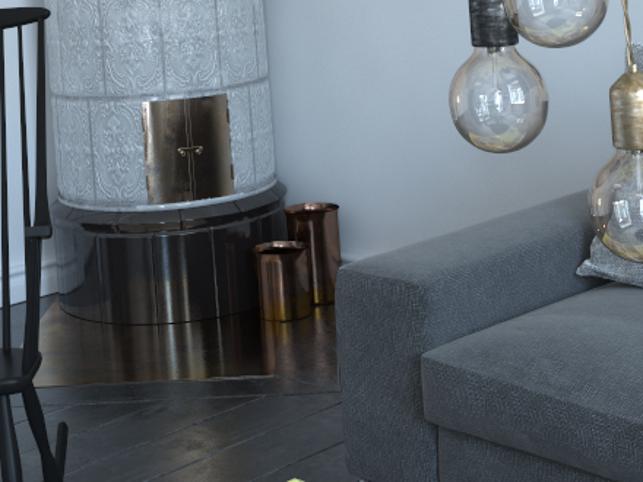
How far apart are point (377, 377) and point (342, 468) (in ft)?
1.38

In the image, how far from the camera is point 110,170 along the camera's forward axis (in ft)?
12.8

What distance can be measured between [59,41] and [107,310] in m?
0.83

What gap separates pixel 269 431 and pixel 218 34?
1306 millimetres

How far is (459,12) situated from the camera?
365 cm

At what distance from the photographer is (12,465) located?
229 centimetres

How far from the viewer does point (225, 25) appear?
3.87 metres

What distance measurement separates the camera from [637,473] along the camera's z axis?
2107mm

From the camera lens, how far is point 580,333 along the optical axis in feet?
7.70

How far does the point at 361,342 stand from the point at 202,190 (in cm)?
150

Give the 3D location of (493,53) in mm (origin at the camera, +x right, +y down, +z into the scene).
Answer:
(129, -139, 964)

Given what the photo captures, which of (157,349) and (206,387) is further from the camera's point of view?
(157,349)

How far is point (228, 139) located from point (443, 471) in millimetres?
1719

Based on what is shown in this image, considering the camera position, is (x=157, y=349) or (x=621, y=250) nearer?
(x=621, y=250)

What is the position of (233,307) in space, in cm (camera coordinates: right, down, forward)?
(-27, 19, 400)

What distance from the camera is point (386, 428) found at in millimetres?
2522

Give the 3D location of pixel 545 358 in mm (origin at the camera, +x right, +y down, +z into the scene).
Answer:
(375, 189, 2290)

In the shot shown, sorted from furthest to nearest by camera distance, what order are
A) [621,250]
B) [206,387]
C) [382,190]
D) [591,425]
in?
[382,190] > [206,387] > [591,425] > [621,250]

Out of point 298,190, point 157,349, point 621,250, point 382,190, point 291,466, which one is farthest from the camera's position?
point 298,190

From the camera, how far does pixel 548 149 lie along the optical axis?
354 cm

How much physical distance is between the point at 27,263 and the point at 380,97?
5.14ft

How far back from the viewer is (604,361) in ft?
7.38
